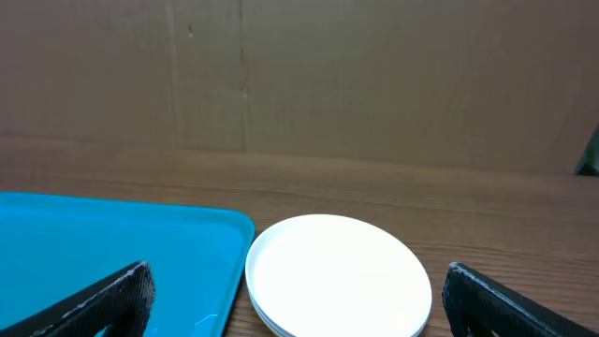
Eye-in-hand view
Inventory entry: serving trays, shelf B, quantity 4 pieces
How far is the spot at pixel [440, 116] from me, looking through this camera?
=> 23.4 inches
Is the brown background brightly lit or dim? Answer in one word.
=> Dim
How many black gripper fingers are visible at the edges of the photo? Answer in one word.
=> Two
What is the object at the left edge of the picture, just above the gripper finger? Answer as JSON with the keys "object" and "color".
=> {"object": "tray", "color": "blue"}
I'm trying to figure out if the spot at pixel [495, 24] or the plates at pixel [338, 271] is closer to the camera. Which?
=> The plates at pixel [338, 271]
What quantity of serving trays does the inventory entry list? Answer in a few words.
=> 4 pieces
